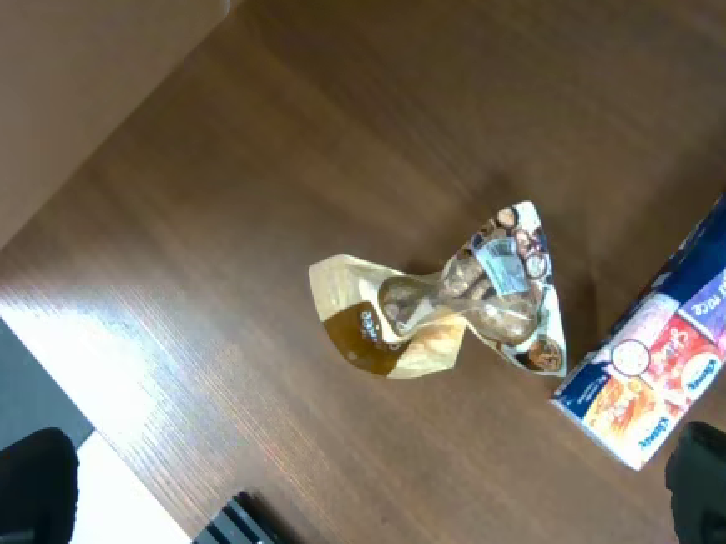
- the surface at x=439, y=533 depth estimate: 0.444m
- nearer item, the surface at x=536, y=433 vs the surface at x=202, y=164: The surface at x=536, y=433
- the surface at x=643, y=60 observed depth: 0.488m
